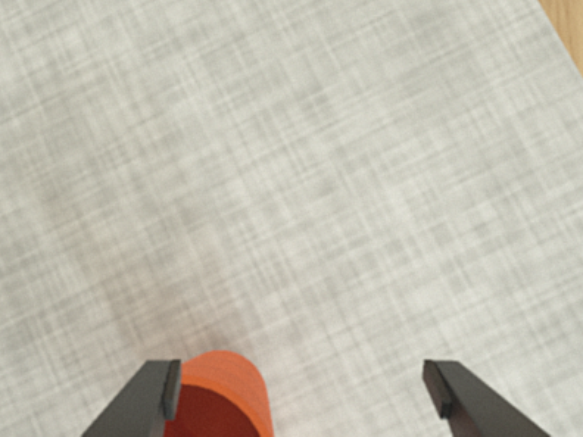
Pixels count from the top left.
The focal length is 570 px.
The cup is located 16 centimetres from the end effector's fingertips.
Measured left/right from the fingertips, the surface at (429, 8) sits 8 centimetres right.
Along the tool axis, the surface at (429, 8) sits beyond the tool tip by 19 centimetres.
